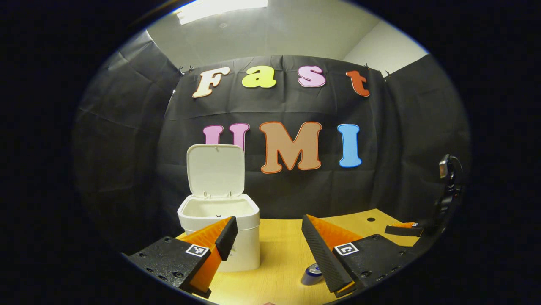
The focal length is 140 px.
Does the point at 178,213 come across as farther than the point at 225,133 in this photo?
No

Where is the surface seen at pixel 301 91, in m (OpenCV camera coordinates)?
(0.189, -0.426, 0.709)

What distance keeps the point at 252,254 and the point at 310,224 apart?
298mm

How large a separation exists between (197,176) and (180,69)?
4.000ft

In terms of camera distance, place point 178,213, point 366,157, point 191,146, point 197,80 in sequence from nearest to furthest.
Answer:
point 178,213 < point 191,146 < point 366,157 < point 197,80

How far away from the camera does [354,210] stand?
656 millimetres

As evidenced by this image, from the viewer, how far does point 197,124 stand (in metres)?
0.76

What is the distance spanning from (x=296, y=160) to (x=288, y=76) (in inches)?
24.21

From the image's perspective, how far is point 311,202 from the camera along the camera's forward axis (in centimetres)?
69.7

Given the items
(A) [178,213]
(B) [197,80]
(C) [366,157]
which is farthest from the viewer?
(B) [197,80]

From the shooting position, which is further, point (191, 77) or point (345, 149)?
point (191, 77)

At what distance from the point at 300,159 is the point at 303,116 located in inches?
10.45

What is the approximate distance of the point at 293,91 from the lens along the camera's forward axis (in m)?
0.72

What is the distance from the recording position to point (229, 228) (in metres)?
0.11

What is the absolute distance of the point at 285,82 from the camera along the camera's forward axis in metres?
0.73

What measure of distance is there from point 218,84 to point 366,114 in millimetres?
1013

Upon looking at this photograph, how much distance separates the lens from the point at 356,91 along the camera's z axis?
65.7cm

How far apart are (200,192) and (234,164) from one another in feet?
0.52

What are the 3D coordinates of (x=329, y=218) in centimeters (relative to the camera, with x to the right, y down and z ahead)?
(33.7, 42.4, 63.4)

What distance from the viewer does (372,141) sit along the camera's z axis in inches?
25.12

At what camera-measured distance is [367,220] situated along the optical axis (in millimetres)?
509

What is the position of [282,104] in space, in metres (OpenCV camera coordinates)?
(0.066, -0.320, 0.717)
